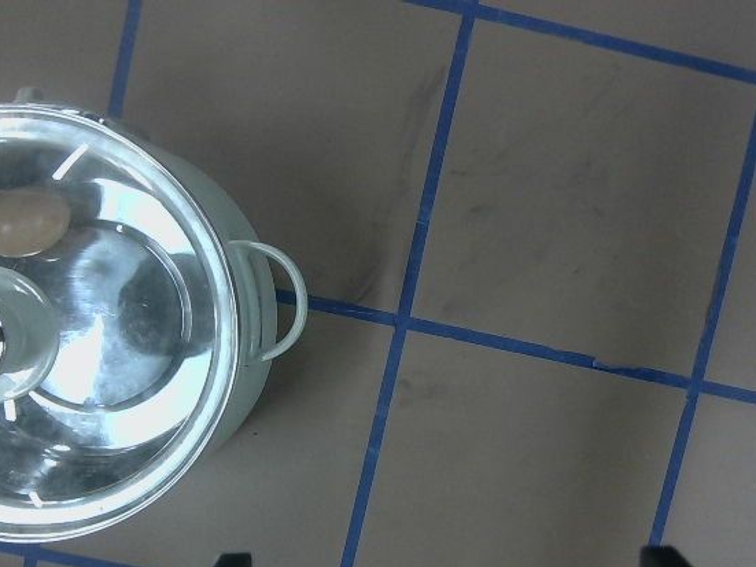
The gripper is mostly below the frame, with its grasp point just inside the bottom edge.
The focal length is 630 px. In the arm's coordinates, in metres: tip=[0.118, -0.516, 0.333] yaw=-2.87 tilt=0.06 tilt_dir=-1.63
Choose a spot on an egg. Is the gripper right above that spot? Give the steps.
Egg: pixel (24, 220)
Where the gripper would land: (403, 387)
Gap right in the image: about -0.230 m
Gap up in the image: about 0.120 m
Image right, in the arm's axes = (cos(yaw), sin(yaw)) = (cos(-2.87), sin(-2.87)) = (-0.963, -0.268)
Image up, in the arm's axes = (-sin(yaw), cos(yaw)) = (0.268, -0.963)
Move = gap right * image right + gap up * image up = -0.230 * (-0.963, -0.268) + 0.120 * (0.268, -0.963) = (0.254, -0.054) m
Goal = tip + move = (0.118, -0.516) + (0.254, -0.054) = (0.372, -0.570) m
Distance to move = sqrt(0.254^2 + (-0.054)^2) = 0.260 m
Lined up (within 0.02 m)? 0.260 >= 0.02, so no
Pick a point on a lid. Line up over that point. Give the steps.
Lid: pixel (63, 205)
Where the gripper would land: (403, 387)
Gap right in the image: about -0.202 m
Gap up in the image: about 0.127 m
Image right, in the arm's axes = (cos(yaw), sin(yaw)) = (cos(-2.87), sin(-2.87)) = (-0.963, -0.268)
Image up, in the arm's axes = (-sin(yaw), cos(yaw)) = (0.268, -0.963)
Move = gap right * image right + gap up * image up = -0.202 * (-0.963, -0.268) + 0.127 * (0.268, -0.963) = (0.229, -0.068) m
Goal = tip + move = (0.118, -0.516) + (0.229, -0.068) = (0.347, -0.584) m
Distance to move = sqrt(0.229^2 + (-0.068)^2) = 0.239 m
Lined up already (within 0.02 m)? 0.239 >= 0.02, so no
